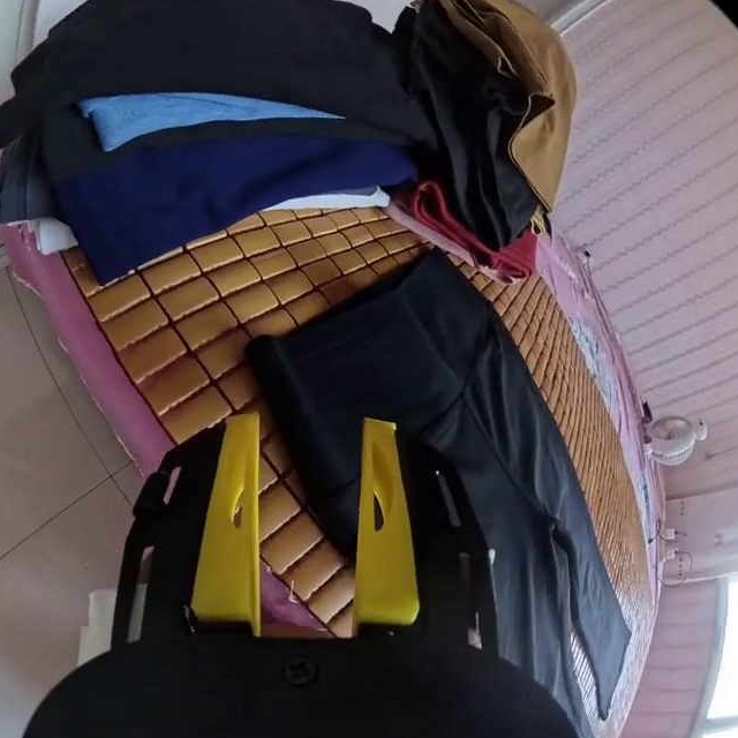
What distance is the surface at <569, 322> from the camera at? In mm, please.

788

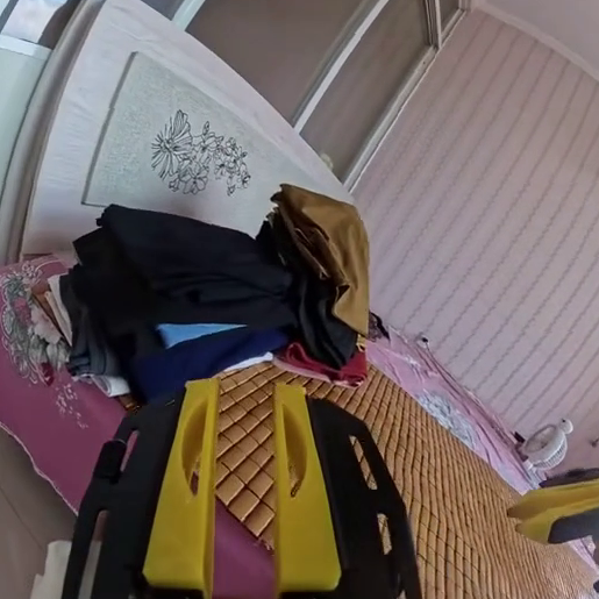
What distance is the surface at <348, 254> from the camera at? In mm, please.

688

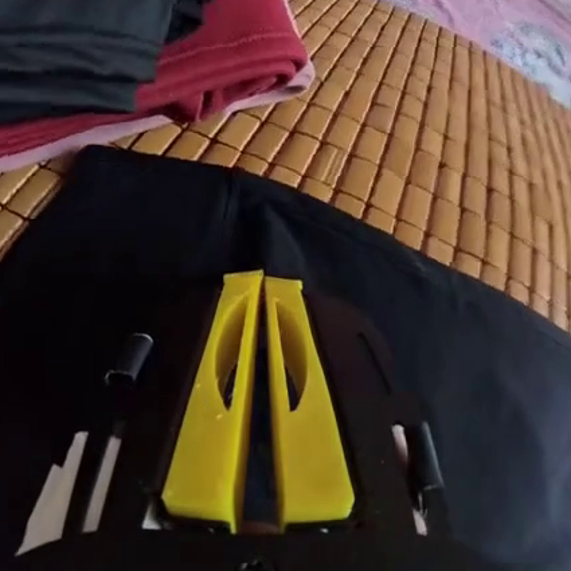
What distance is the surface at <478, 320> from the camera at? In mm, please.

216

